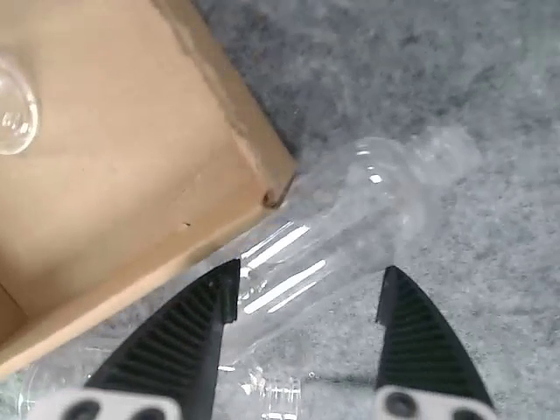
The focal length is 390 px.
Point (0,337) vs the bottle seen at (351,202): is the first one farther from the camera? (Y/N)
Y
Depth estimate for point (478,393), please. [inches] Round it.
about 3 inches
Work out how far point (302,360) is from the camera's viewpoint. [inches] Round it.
about 7 inches
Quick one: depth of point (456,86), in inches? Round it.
about 5 inches
